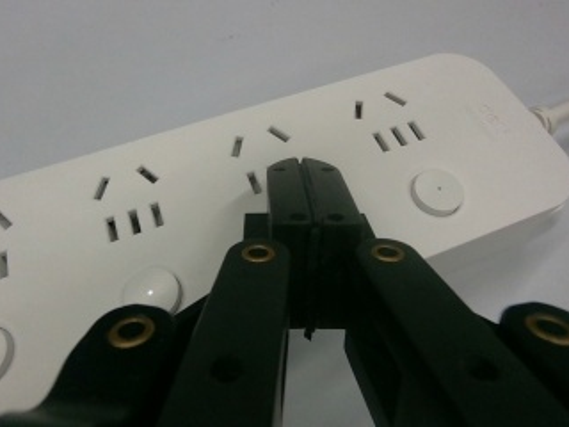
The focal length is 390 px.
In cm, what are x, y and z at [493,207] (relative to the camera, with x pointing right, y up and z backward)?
(6.0, 0.2, -11.2)

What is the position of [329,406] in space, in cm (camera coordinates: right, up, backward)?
(1.3, -5.7, -11.3)

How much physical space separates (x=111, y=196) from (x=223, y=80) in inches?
3.46

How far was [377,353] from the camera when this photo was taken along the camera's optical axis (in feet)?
0.231

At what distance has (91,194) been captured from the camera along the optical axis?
110mm

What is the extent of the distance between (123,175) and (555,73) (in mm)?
195

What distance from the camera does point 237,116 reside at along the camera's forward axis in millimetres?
125

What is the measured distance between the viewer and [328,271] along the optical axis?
83 mm

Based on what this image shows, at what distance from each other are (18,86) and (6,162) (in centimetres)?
4.3

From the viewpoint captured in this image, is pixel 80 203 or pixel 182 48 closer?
pixel 80 203

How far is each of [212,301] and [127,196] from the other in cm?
6.0

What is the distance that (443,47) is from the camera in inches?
7.42

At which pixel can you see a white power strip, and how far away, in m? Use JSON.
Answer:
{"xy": [191, 191], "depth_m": 0.112}

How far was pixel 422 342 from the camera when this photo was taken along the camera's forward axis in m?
0.057

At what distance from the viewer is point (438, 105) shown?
0.422ft

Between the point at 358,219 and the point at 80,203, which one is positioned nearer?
the point at 358,219

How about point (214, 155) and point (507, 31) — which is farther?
point (507, 31)

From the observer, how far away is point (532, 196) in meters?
0.113
